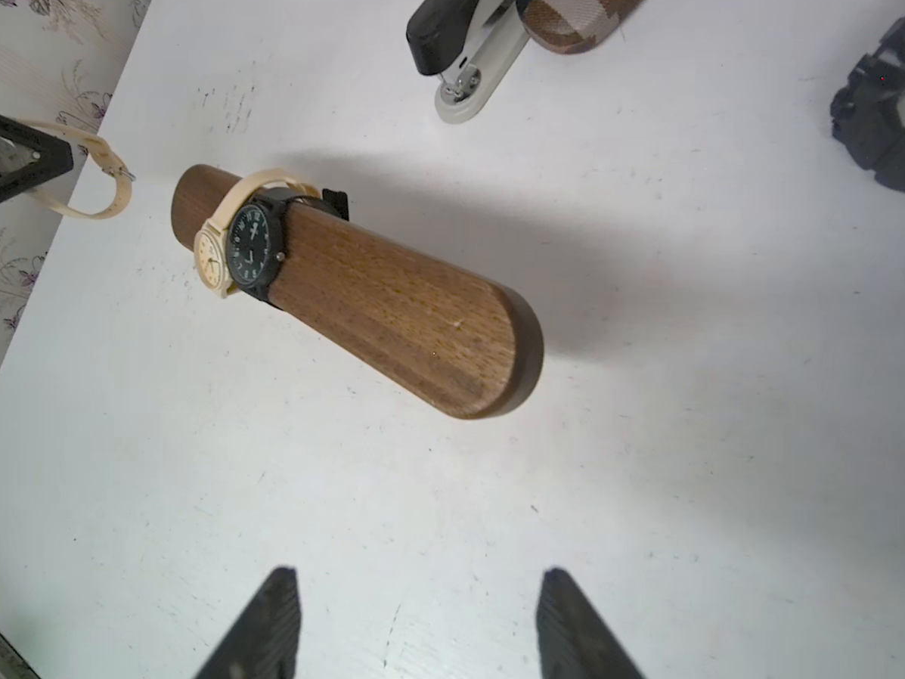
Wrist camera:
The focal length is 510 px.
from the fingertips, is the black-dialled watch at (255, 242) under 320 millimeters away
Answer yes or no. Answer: yes
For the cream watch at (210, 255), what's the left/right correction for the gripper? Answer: For the cream watch at (210, 255): 110 millimeters left.
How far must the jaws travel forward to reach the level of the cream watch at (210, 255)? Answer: I'd say 195 millimeters.
